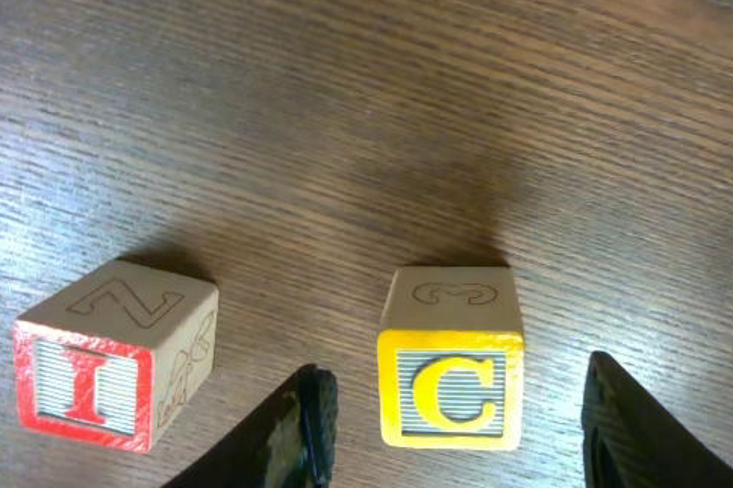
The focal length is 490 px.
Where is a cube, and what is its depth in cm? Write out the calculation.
Location: (115, 338)
Edge pixels: (91, 441), (130, 264)
Size in pixels = √((130 - 91)² + (441 - 264)²) = 181 px
Real size ≈ 4.2 cm
Depth = focal length · real size / size in pixels = 490 · 4.2 / 181 = 11.4 cm
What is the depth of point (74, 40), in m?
0.113
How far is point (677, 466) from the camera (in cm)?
6.2
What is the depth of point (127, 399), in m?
0.108
